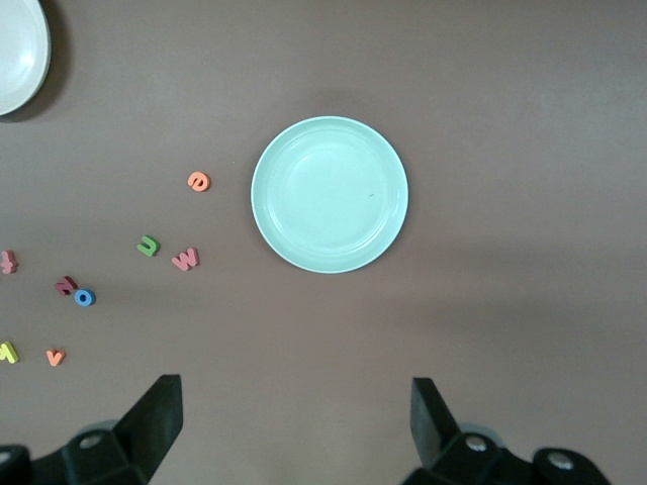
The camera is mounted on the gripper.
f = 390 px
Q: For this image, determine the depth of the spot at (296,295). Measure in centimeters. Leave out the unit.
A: 55.3
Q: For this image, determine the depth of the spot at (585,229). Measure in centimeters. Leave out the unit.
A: 51.1
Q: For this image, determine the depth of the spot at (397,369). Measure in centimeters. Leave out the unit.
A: 56.9
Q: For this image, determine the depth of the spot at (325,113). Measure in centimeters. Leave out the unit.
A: 49.7
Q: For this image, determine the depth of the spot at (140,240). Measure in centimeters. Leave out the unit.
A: 54.9
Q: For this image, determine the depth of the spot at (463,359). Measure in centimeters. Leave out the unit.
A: 56.0
